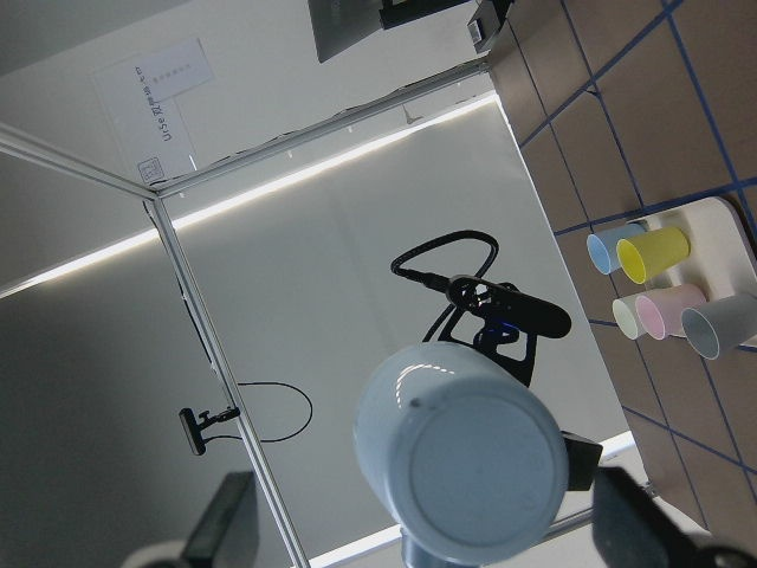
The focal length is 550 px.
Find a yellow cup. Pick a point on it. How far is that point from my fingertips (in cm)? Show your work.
Where the fingertips would meet: pixel (421, 482), depth ≈ 16.0 cm
Yellow cup: pixel (647, 253), depth ≈ 84.1 cm
Ahead = object depth − fingertip depth = 84.1 − 16.0 = 68.1 cm
Right of the fingertips ≈ 39.6 cm
Down from the fingertips ≈ -10.4 cm
Distance = √(ahead² + right² + down²) = √(68.1² + 39.6² + (-10.4)²) = 79.5 cm
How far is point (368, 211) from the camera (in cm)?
249.2
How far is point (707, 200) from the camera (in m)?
0.762
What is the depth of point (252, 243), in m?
2.521
